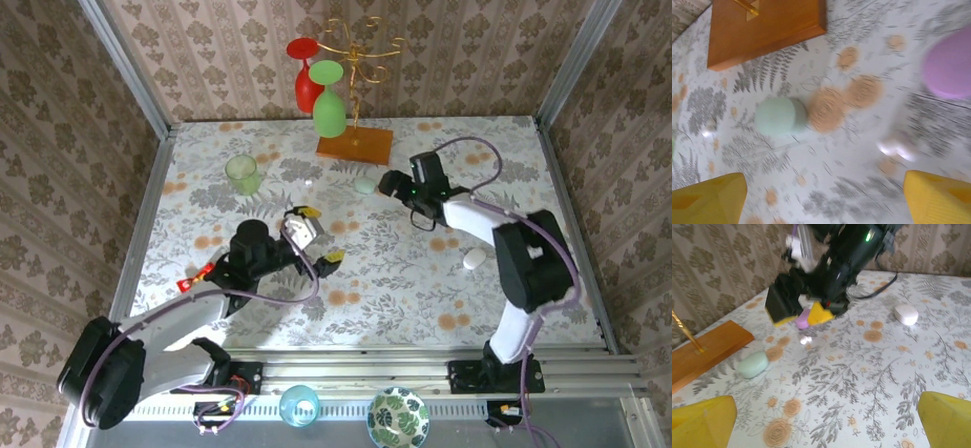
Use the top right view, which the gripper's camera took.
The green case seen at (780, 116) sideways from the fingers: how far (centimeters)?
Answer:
4.3 centimeters to the left
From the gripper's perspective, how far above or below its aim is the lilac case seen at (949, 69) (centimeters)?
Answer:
4.8 centimeters up
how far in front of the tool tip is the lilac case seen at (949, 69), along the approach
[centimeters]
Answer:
around 4.4 centimeters
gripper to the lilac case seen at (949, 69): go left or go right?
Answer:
right
